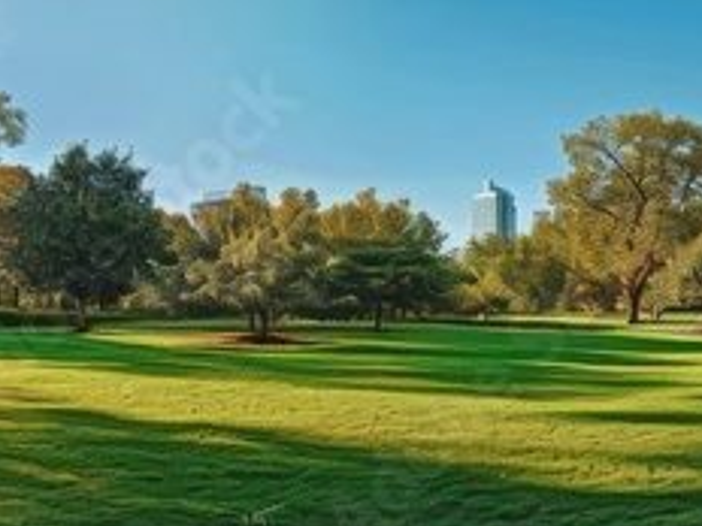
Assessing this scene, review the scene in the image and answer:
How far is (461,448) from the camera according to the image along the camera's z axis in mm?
12104

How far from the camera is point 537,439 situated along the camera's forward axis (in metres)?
12.8

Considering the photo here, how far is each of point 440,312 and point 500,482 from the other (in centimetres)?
5246

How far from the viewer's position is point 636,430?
13.5m

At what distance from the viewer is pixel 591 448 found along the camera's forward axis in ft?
39.7

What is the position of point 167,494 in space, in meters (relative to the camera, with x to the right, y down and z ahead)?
(-1.39, 1.73, 9.59)

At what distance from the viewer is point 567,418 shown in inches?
577

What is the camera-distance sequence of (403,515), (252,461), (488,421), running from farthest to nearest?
(488,421)
(252,461)
(403,515)

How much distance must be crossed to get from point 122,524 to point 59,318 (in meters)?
40.1

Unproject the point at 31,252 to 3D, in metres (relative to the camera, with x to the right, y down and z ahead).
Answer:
(-10.59, -0.36, 41.73)

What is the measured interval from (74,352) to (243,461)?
16346mm

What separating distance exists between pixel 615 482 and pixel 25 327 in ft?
111

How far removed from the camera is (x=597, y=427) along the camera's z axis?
13.8 m

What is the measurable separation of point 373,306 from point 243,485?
3857 cm

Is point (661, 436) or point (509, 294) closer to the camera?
point (661, 436)

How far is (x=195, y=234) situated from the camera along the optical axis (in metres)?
54.9

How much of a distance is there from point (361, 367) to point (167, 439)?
11575 mm

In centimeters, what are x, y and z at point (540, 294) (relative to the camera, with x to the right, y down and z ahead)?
(1131, 188, 7823)

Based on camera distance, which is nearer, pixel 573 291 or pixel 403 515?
pixel 403 515

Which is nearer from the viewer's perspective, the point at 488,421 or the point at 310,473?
the point at 310,473

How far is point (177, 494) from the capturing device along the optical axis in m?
9.61

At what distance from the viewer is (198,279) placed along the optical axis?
3736 centimetres

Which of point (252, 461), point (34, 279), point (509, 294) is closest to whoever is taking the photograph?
point (252, 461)
